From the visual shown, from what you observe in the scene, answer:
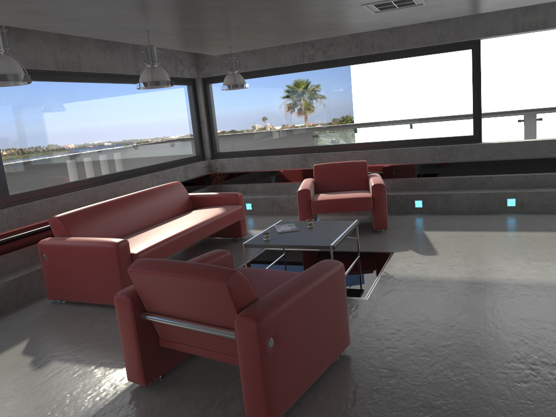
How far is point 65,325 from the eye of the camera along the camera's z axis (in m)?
4.34

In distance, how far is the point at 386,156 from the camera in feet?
25.3

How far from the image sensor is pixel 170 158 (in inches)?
321

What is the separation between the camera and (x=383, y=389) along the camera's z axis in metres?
2.90

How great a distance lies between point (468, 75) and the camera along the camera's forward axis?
282 inches

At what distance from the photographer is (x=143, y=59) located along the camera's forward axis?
731cm

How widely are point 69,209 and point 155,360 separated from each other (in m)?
3.46

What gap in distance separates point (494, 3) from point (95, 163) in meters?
5.30

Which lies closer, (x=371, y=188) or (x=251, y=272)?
(x=251, y=272)

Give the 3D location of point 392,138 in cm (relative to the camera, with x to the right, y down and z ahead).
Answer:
(185, -113, 780)

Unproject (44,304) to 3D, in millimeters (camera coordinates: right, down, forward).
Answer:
(-2403, 985, 4950)

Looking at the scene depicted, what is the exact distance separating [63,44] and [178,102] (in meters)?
2.62

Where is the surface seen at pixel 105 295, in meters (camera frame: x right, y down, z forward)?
(-1.65, 0.83, 4.60)

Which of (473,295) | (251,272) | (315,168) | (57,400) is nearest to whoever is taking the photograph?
(57,400)

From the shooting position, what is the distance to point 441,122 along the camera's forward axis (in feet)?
24.5

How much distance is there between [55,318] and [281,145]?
506 cm

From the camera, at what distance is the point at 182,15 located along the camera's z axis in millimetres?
4379

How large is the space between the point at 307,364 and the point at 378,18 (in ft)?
13.8

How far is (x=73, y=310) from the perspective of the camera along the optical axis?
470 cm

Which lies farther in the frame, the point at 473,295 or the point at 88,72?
the point at 88,72

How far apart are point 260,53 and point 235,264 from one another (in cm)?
413

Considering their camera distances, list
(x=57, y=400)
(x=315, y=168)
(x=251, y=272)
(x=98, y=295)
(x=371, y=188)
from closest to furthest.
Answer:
(x=57, y=400), (x=251, y=272), (x=98, y=295), (x=371, y=188), (x=315, y=168)

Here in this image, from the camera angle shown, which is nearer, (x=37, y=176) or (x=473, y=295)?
(x=473, y=295)
